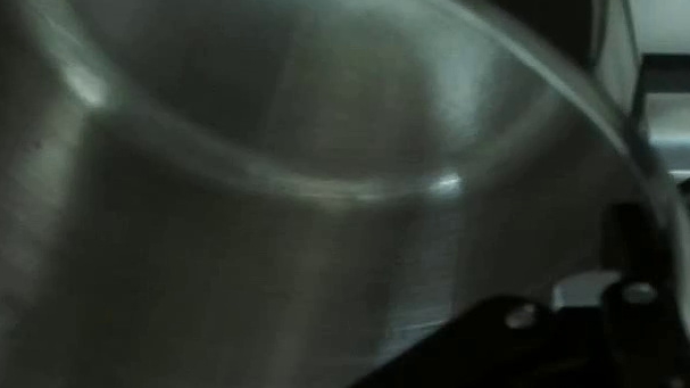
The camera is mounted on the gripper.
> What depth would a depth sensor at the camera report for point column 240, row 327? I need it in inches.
The depth is 9.1 inches.
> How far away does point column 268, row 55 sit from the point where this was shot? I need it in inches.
It's 8.7 inches away.
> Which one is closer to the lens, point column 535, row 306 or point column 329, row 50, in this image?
Point column 535, row 306, by the look of it.
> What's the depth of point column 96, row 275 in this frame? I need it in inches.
Point column 96, row 275 sits about 8.9 inches away.
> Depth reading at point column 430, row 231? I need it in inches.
It's about 8.9 inches away.
